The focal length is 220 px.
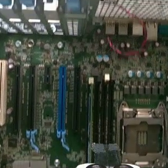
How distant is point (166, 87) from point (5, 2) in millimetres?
243

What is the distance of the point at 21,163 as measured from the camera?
30.9cm

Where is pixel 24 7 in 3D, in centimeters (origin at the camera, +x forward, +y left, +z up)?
(20.1, 5.6, 7.1)

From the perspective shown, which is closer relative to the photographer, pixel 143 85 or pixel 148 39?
pixel 148 39

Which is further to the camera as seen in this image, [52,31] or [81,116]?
[81,116]

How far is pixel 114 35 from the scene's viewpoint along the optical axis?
0.312 meters

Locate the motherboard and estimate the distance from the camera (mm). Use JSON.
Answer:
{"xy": [56, 101], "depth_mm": 315}

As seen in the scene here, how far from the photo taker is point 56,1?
0.202 meters

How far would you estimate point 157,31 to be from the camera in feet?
1.009

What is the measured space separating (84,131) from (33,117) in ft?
0.243

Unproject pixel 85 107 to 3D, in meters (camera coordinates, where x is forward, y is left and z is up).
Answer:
(0.316, -0.002, -0.034)

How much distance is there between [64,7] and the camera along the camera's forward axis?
0.661 ft

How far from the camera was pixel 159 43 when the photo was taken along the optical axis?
317mm

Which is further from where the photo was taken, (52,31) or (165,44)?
(165,44)

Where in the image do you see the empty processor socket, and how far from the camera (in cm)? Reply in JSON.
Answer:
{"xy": [141, 136], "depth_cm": 31.8}

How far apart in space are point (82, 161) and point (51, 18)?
203 mm

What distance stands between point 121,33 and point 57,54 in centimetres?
9.5

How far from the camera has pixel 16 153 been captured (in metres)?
0.315

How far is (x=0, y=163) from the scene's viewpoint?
0.315m
